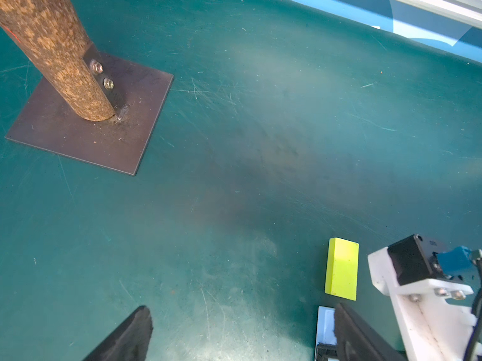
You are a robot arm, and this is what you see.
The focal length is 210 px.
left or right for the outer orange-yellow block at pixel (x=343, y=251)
Right.

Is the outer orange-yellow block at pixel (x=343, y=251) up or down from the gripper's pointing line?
Down.

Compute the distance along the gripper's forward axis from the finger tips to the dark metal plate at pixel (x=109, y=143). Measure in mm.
180 mm.

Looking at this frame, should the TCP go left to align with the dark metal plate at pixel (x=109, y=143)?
Yes.

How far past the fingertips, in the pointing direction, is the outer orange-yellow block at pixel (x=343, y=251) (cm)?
11.9 cm.

